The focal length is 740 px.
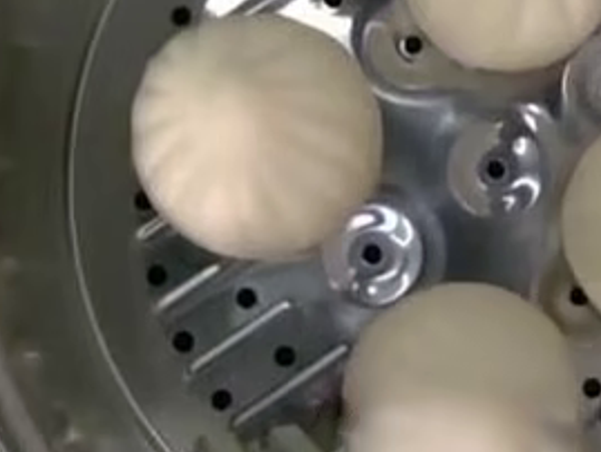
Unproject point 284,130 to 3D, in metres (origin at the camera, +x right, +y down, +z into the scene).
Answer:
(-0.003, -0.027, 0.214)

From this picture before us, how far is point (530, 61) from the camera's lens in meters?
0.234

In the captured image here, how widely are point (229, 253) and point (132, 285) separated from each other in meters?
0.038

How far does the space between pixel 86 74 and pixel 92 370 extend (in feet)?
0.305

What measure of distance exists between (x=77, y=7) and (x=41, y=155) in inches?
1.82

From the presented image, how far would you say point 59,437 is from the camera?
0.195 metres

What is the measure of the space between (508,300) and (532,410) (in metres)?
0.036

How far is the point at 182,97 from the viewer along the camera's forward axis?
219 millimetres

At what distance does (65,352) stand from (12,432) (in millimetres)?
49

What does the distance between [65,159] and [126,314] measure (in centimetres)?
5.1

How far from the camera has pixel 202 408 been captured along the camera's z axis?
9.68 inches

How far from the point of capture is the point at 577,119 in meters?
0.244

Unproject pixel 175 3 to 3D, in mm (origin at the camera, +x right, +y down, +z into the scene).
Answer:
(-40, -74, 261)

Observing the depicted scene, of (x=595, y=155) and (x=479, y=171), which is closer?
(x=595, y=155)

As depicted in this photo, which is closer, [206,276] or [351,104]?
[351,104]

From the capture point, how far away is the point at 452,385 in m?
0.225

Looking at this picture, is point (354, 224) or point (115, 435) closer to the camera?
point (115, 435)

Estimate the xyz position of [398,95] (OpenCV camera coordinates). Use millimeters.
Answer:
(34, -44, 252)

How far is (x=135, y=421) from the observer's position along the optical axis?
0.237 metres

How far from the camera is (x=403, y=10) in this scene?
25.4cm

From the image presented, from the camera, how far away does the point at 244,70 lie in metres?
0.214
